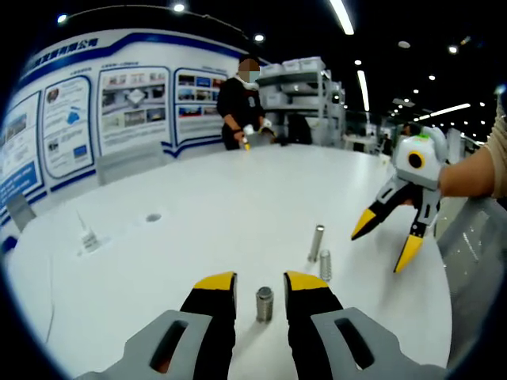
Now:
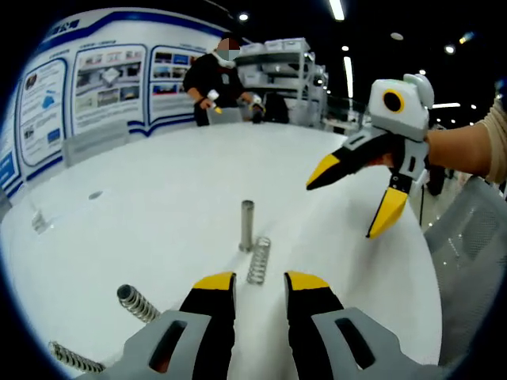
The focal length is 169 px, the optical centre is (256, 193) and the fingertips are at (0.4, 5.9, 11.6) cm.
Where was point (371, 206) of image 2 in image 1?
[396, 232]
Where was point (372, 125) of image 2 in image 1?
[398, 176]
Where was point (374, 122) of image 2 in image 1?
[399, 174]
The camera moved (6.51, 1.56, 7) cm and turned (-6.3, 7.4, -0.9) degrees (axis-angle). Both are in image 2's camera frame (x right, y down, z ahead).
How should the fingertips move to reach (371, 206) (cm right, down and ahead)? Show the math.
In image 1: (396, 232)
Lens distortion: too large to triangulate
Depth ≈ 26.6 cm
Right of the camera ≈ 21.8 cm
Down from the camera ≈ 2.4 cm
From the fingertips = (right, down, depth) − fingertips = (21.8, 2.4, 26.6) − (0.4, 5.9, 11.6) = (21.4, -3.5, 15.0) cm
Between the fingers? no
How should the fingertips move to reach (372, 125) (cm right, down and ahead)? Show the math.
In image 1: (398, 176)
Lens distortion: too large to triangulate
Depth ≈ 16.6 cm
Right of the camera ≈ 15.0 cm
Down from the camera ≈ -8.8 cm
From the fingertips = (right, down, depth) − fingertips = (15.0, -8.8, 16.6) − (0.4, 5.9, 11.6) = (14.6, -14.7, 5.0) cm
Between the fingers? no
